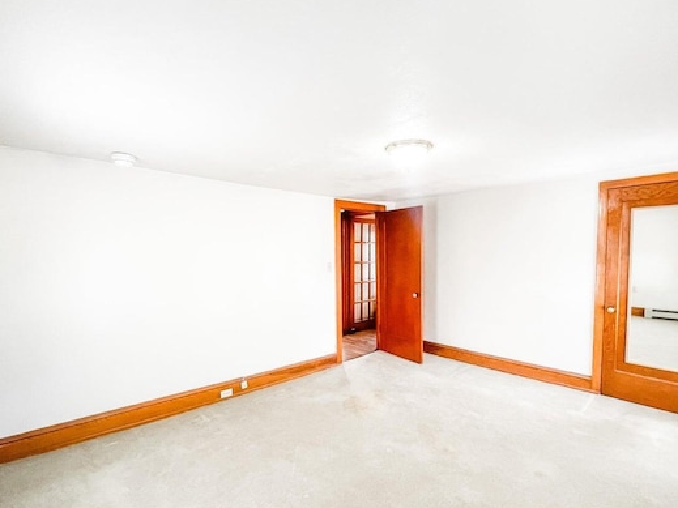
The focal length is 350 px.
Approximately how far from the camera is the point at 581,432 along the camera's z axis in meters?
2.58

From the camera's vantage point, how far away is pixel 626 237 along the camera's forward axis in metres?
3.17

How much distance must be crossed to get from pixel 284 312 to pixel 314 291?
50cm

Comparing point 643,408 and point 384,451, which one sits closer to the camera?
point 384,451

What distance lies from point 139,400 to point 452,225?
3.93 metres

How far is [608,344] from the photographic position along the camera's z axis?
324cm

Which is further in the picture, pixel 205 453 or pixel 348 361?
pixel 348 361

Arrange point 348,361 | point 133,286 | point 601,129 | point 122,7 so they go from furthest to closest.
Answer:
1. point 348,361
2. point 133,286
3. point 601,129
4. point 122,7

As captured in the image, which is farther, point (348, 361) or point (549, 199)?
point (348, 361)

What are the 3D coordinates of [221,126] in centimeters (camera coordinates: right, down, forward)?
(-67, -73, 210)

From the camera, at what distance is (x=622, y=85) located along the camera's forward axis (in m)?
1.56

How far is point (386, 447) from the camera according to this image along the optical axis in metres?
2.48

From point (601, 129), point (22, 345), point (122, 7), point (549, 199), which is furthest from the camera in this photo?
point (549, 199)

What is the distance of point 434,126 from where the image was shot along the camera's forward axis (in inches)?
81.6

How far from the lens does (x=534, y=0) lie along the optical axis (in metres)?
1.05

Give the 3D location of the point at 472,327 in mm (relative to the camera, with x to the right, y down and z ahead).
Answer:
(1717, 949, 4326)

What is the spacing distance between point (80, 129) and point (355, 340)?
4.61 meters

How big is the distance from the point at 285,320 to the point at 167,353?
1.28 m

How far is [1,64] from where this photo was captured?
4.72 ft

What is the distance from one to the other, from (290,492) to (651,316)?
353 centimetres

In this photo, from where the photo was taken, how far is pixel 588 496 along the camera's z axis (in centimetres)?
188

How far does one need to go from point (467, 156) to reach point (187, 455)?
10.1 ft

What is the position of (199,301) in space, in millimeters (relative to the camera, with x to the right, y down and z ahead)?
(-1339, 466, 3399)
